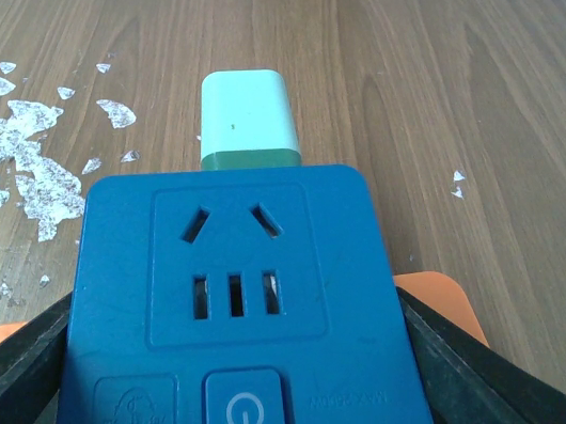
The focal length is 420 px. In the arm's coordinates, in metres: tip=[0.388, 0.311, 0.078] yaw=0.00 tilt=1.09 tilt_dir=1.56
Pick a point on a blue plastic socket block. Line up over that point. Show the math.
Blue plastic socket block: pixel (234, 298)
Where the gripper would land: (239, 312)
Gap right in the image: about -0.002 m
Gap up in the image: about -0.004 m
Image right, in the arm's axes = (cos(yaw), sin(yaw)) = (cos(0.00), sin(0.00)) = (1.000, 0.000)
Image up, in the arm's axes = (-sin(yaw), cos(yaw)) = (0.000, 1.000)
Move = gap right * image right + gap up * image up = -0.002 * (1.000, 0.000) + (-0.004) * (0.000, 1.000) = (-0.002, -0.004) m
Target = tip + move = (0.388, 0.311) + (-0.002, -0.004) = (0.386, 0.307) m
Length of the move = sqrt((-0.002)^2 + (-0.004)^2) = 0.004 m
Lined up before moving (within 0.02 m)? 0.004 < 0.02, so yes
